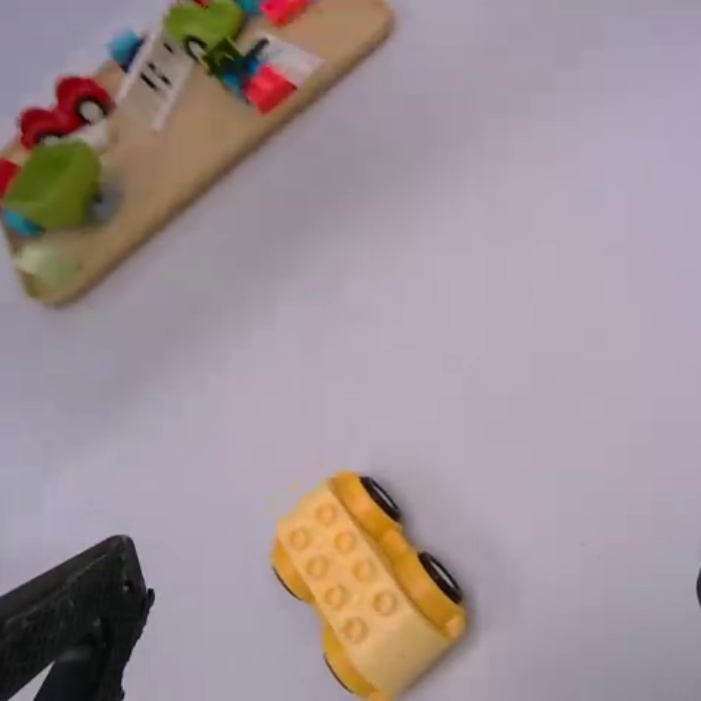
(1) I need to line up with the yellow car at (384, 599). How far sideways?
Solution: 14 mm left
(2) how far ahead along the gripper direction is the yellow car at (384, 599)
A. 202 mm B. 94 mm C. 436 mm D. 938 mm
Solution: B. 94 mm
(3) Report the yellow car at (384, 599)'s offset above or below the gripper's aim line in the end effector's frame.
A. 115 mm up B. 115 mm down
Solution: B. 115 mm down
